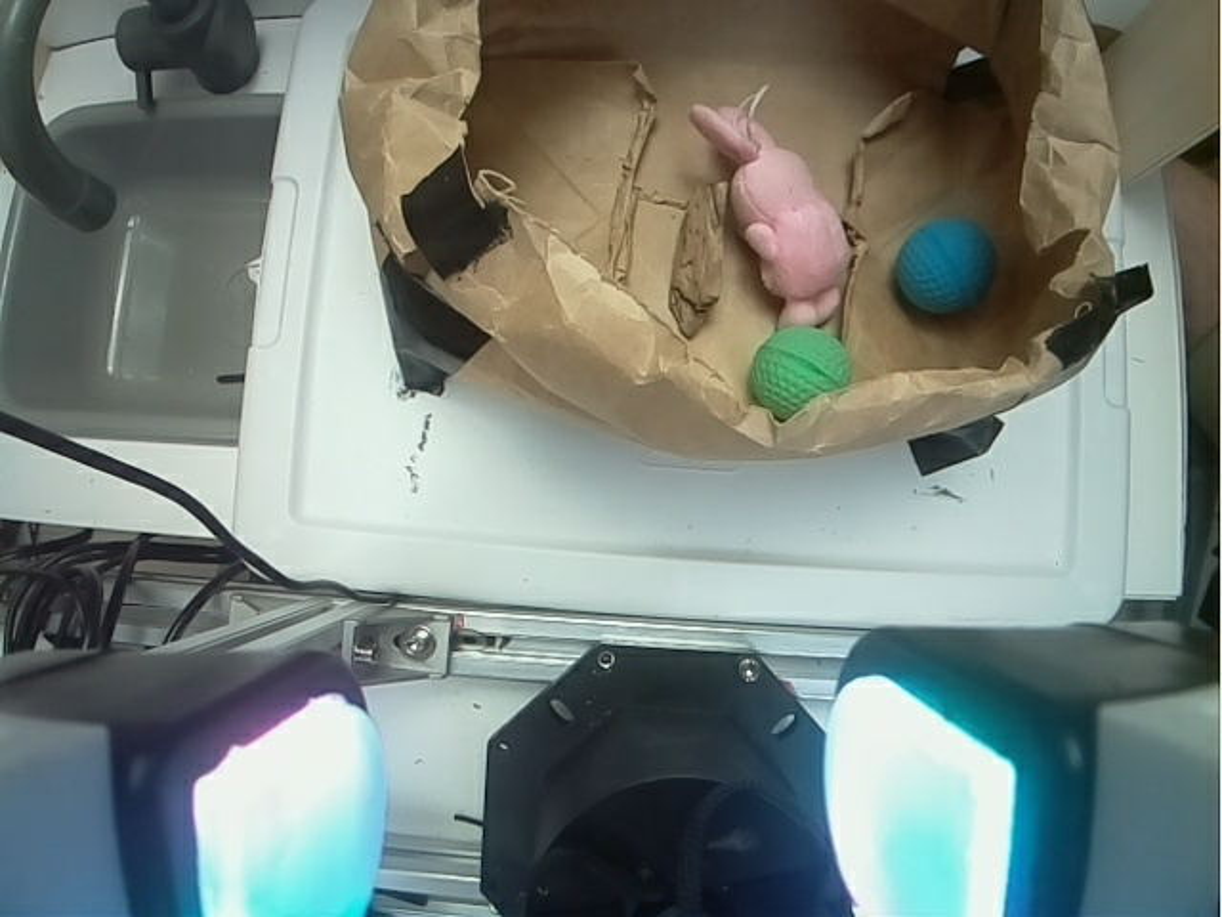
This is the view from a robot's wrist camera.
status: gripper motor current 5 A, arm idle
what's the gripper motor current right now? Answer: it's 5 A
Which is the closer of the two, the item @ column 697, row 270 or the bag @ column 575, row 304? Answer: The bag
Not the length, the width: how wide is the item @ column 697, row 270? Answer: Around 2.0 centimetres
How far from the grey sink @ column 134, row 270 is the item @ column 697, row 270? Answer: Around 33.5 centimetres
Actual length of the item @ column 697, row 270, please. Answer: Around 6.5 centimetres
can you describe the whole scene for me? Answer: an open container with black tape on it sits on a white plastic surface, holding a soft toy and two textured balls. there's a sink with a dark tap on the left and some black cables below it. at the bottom you can see metal rails, a black mount and two glowing gripper fingers.
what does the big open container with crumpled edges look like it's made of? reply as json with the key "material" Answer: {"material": "paper"}
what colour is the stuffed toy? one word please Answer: pink
